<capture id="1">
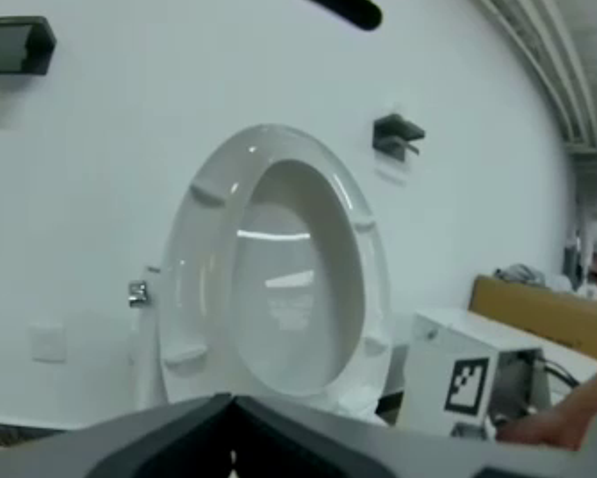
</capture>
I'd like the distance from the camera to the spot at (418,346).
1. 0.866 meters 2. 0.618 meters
1

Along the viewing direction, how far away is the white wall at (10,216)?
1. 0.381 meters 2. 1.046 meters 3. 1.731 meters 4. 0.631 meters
1

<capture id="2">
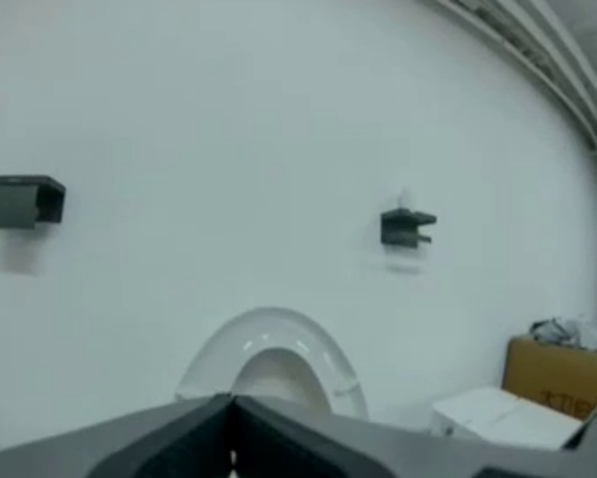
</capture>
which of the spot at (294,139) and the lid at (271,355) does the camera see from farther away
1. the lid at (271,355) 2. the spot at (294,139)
2

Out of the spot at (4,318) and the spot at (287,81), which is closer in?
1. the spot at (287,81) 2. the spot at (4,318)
2

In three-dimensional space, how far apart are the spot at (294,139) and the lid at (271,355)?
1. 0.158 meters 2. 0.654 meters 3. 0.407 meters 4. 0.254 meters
2

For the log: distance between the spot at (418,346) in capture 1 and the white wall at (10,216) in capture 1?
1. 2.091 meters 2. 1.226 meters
2

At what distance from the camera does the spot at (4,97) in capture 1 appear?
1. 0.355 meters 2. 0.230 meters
1

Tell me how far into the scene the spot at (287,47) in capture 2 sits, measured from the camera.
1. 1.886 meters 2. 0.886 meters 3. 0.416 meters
2

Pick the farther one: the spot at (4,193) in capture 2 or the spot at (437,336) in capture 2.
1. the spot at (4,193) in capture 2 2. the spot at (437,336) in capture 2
2

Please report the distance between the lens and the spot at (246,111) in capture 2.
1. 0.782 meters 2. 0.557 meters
1

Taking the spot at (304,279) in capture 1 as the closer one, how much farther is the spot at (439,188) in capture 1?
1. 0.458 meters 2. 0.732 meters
2

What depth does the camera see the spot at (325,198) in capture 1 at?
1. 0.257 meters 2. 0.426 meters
2

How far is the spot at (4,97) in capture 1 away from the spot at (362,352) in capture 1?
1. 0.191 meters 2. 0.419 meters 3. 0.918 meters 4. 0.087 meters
3

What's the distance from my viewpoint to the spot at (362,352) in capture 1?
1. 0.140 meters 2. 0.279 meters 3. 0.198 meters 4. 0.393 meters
4

